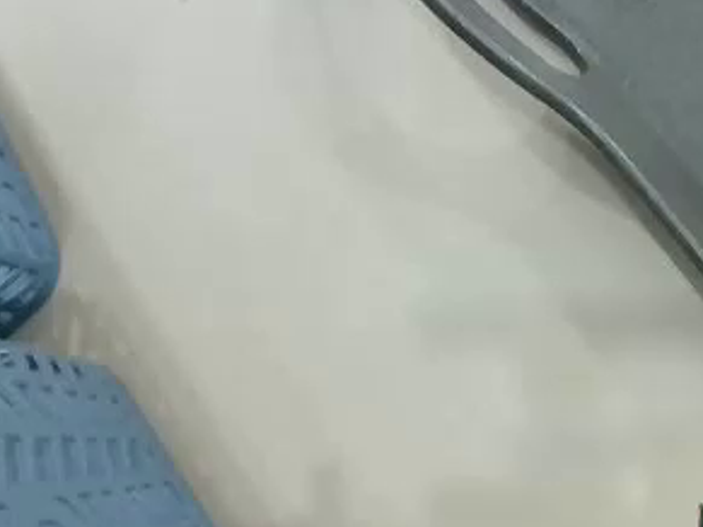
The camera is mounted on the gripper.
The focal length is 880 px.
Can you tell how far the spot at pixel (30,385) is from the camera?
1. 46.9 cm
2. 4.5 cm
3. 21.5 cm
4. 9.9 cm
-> 3.
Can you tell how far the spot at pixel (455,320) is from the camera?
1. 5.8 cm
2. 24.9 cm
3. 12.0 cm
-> 2.
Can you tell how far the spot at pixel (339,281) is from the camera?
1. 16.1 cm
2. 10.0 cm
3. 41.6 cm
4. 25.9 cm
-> 4.
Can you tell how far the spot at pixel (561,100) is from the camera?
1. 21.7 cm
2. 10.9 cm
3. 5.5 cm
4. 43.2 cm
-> 1.
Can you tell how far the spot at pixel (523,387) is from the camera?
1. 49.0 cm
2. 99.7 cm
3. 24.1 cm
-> 3.
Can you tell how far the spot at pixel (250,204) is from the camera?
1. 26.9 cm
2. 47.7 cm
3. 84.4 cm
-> 1.
